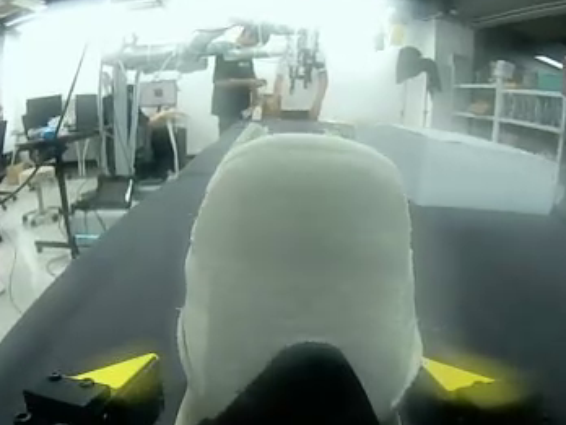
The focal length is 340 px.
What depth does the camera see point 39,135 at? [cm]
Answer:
170.8
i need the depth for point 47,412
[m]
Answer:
0.058
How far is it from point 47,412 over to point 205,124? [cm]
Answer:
479.3
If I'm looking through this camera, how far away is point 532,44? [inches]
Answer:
134.5
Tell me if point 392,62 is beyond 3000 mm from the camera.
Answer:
yes
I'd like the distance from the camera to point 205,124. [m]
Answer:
4.569
